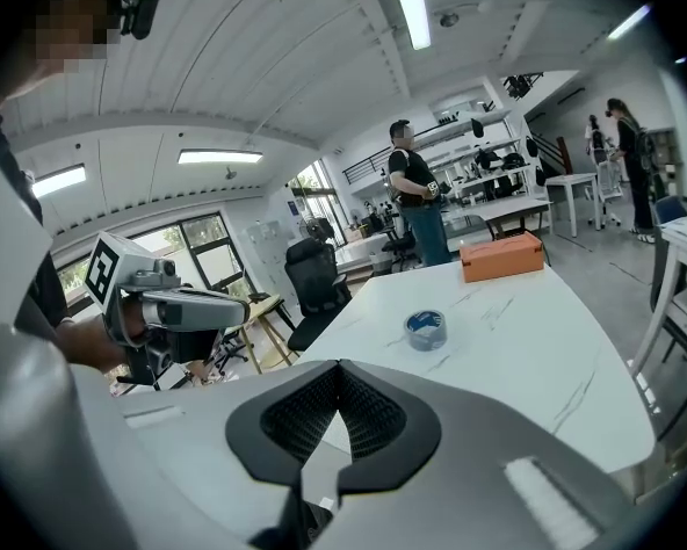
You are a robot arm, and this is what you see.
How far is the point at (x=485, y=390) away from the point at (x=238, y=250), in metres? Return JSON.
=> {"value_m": 4.23}
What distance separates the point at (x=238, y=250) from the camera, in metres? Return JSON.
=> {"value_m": 3.51}
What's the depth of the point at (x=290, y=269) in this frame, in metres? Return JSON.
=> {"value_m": 1.61}
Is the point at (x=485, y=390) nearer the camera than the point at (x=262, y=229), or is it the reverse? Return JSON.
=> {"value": "point at (x=485, y=390)"}
